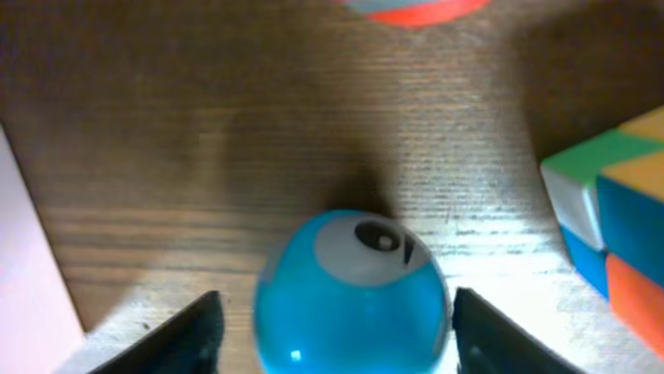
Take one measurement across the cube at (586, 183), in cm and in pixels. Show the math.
True size: about 3.4 cm
Edge pixels: (562, 224), (617, 131)
Size in the image = sqrt((617 - 562)^2 + (224 - 131)^2) = 108 px
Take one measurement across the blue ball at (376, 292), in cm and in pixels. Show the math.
True size: about 5.0 cm
Edge pixels: (256, 292), (446, 292)
Size in the image = 446 - 256 = 190 px
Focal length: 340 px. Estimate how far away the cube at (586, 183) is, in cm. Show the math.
Distance = focal length * true size / size in the image = 340 * 3.4 / 108 = 10.7 cm
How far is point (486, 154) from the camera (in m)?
0.118
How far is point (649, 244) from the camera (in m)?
0.079
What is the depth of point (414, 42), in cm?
10.8
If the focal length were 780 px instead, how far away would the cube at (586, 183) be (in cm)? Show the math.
Distance = focal length * true size / size in the image = 780 * 3.4 / 108 = 24.6 cm
